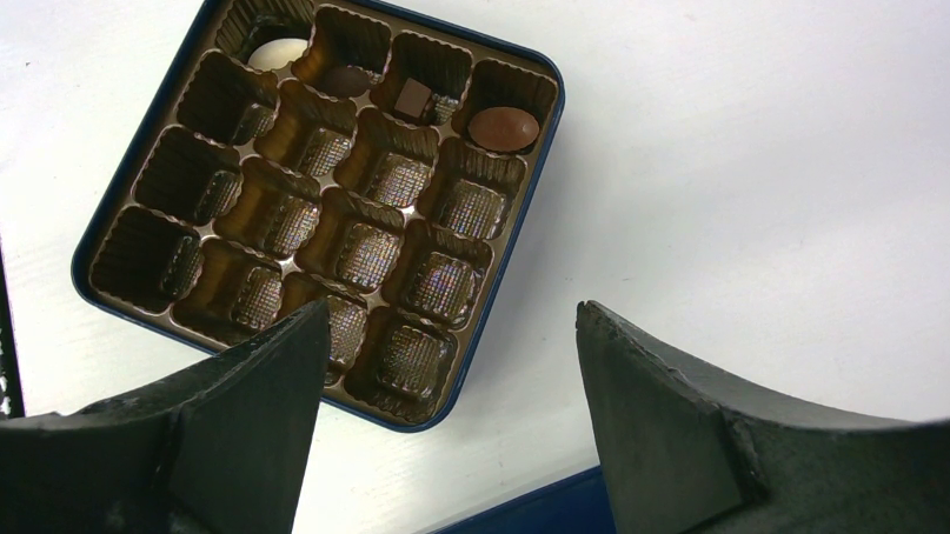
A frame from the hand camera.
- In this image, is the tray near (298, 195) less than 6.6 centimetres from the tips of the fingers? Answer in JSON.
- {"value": false}
